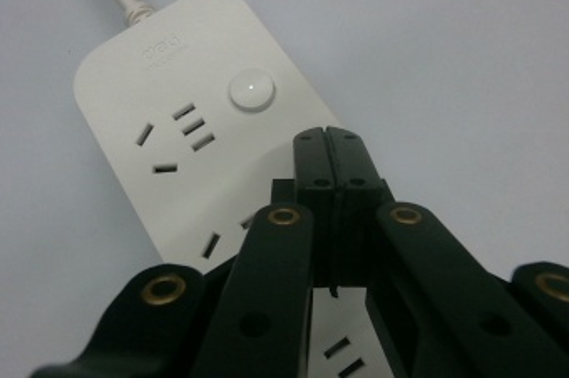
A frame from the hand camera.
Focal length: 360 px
narrower than 2.6 centimetres, the round white button at (x=251, y=84)? (Y/N)
=> Y.
Give me the range from the camera to the round white button at (x=251, y=84). Roughly is fine.
=> 12 centimetres.
